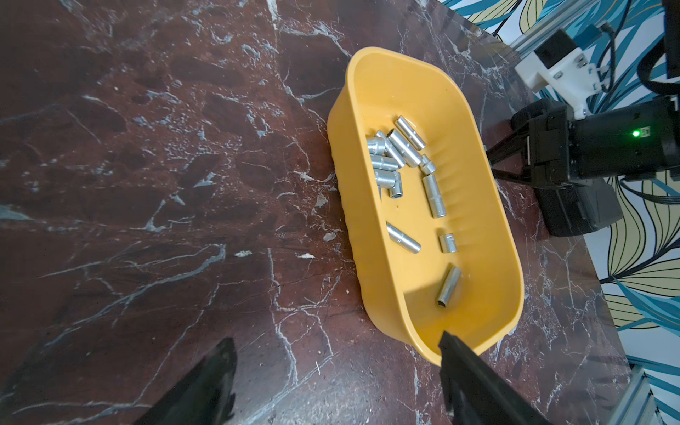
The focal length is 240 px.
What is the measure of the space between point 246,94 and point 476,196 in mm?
252

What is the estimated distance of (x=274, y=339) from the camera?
172 mm

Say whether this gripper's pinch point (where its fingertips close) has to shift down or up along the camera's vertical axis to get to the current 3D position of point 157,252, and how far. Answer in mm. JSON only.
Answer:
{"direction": "up", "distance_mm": 26}

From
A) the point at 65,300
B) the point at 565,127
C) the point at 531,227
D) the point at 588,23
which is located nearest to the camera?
the point at 65,300

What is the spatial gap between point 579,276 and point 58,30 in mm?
745

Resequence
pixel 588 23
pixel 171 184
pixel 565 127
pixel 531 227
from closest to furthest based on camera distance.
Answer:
pixel 171 184, pixel 565 127, pixel 531 227, pixel 588 23

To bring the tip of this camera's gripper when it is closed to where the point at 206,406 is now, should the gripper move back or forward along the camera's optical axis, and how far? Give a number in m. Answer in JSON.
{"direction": "back", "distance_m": 0.021}

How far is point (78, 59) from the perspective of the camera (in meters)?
0.156

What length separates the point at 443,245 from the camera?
0.904ft

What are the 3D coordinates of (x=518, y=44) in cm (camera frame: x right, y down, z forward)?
(46.8, -41.0, 62.2)

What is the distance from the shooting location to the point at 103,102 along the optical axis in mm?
157

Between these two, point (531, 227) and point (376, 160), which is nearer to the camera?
point (376, 160)

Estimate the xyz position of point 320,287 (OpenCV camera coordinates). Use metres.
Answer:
(-0.016, 0.060, 0.199)

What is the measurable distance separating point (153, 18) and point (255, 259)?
7.59 inches

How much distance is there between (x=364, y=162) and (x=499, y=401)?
0.135 m

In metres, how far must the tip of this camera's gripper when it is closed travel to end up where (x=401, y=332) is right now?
0.085

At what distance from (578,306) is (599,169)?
1.125 feet

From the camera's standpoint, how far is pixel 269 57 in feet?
0.754

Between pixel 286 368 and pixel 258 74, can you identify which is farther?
pixel 258 74

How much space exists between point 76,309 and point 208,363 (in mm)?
112

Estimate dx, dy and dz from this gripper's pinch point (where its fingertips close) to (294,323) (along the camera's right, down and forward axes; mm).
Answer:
(-34, 30, 87)

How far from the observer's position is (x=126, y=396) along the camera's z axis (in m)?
0.129

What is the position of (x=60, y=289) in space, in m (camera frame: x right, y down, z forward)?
(-0.150, 0.039, 0.127)

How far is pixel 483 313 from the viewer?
0.228 metres

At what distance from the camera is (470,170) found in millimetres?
265

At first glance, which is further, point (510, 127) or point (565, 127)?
point (510, 127)

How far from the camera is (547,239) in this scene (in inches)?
16.91
